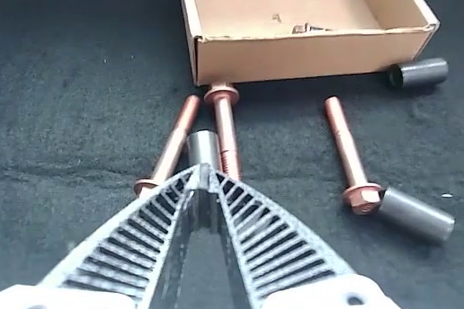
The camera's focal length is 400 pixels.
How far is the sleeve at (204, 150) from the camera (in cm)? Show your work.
True size ≈ 1.9 cm
Opposite edges: (188, 150), (218, 150)
Apparent size = 218 − 188 = 30 px
Depth = focal length × true size / apparent size = 400 × 1.9 / 30 = 25.3 cm
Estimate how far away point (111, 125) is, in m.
0.27
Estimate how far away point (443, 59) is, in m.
0.32
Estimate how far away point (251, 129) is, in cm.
27.2
